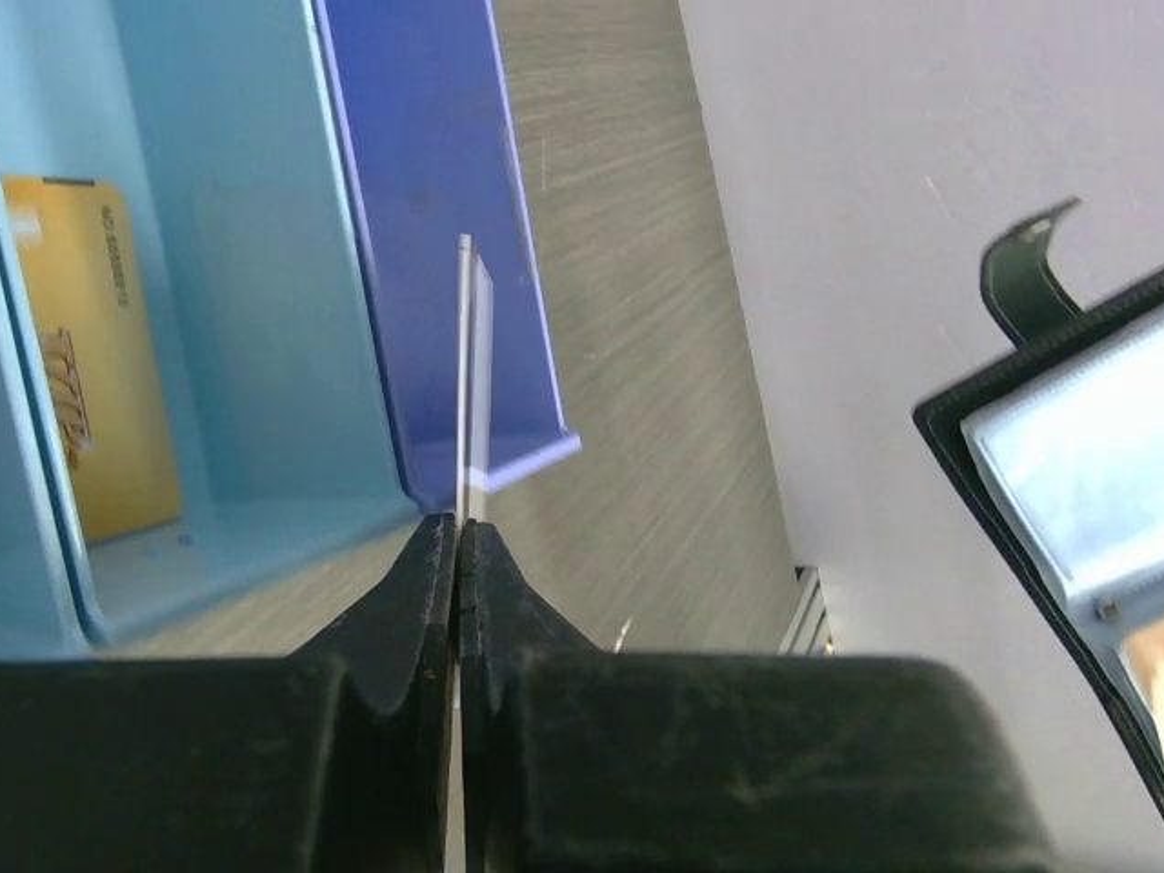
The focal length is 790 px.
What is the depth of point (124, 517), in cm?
19.4
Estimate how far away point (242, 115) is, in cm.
18.2
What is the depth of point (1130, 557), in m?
0.220
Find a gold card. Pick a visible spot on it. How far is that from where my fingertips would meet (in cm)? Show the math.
Where the fingertips would meet: pixel (450, 536), depth ≈ 14.9 cm
Gold card: pixel (88, 382), depth ≈ 18.8 cm
Forward = object depth - fingertip depth = 18.8 - 14.9 = 3.9 cm
Right of the fingertips ≈ -8.8 cm
Down from the fingertips ≈ -3.2 cm
Total distance = sqrt(forward^2 + right^2 + down^2) = sqrt(3.9^2 + (-8.8)^2 + (-3.2)^2) = 10.1 cm
